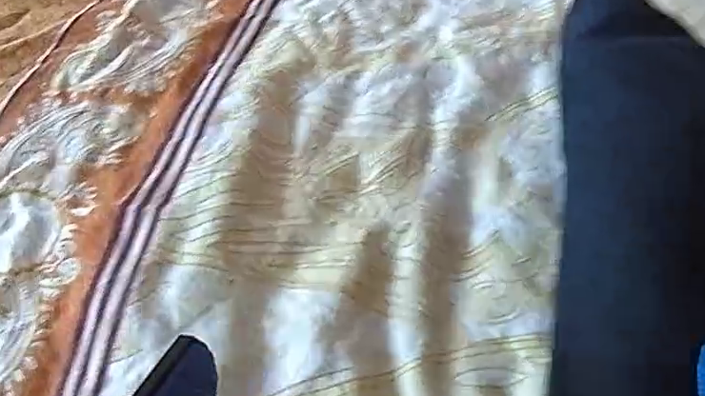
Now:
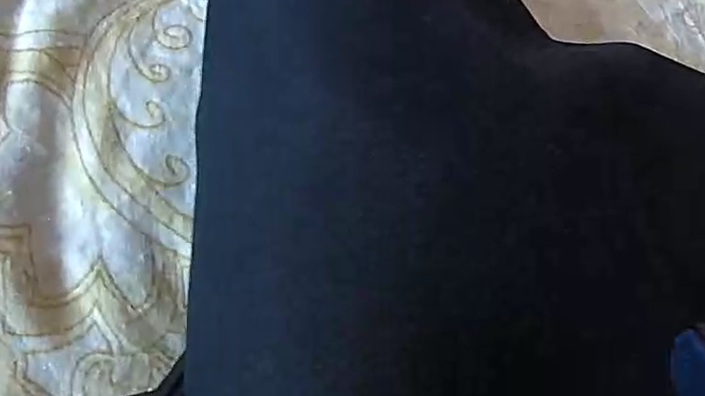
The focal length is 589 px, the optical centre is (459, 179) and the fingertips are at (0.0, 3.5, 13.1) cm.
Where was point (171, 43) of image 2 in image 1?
[537, 129]
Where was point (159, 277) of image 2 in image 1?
[534, 244]
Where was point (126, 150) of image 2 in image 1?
[514, 180]
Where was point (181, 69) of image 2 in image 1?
[544, 142]
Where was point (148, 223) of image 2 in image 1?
[528, 216]
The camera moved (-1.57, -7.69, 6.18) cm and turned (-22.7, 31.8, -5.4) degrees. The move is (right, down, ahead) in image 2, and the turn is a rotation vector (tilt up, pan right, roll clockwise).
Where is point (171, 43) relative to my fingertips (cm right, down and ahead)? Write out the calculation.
Same point in image 1: (537, 129)
Lens distortion: too large to triangulate
Depth by eye: about 12.9 cm
Right of the camera: about -7.0 cm
Down from the camera: about -3.3 cm
From the fingertips = (right, down, depth) - fingertips = (-7.0, -3.3, 12.9) - (0.0, 3.5, 13.1) = (-7.0, -6.8, -0.2) cm
If I closed now, would that point be between the fingertips? no
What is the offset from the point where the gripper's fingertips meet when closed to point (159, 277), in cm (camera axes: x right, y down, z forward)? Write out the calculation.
Same point in image 1: (534, 244)
Lens distortion: noticeable, but triangulation still works here
Corrected for the turn = (534, 244) rotated by (22.7, -31.8, 5.4) degrees = (187, -16)
Shift in y = -16 - 277 = -293 px
Pixels from centre = -16 - 179 = -195 px
Depth = (focal length * move down - pixels from centre * move ahead) / shift = (589 * (-7.69) - (-195) * 6.18) / (-293) = (-4529.41 - (-1205.1)) / (-293) = -3324.31 / (-293) = 11.3 cm
Right of the camera: about -6.4 cm
Down from the camera: about 2.1 cm
From the fingertips = (right, down, depth) - fingertips = (-6.4, 2.1, 11.3) - (0.0, 3.5, 13.1) = (-6.4, -1.4, -1.8) cm
If I closed now, would that point be between the fingertips? no
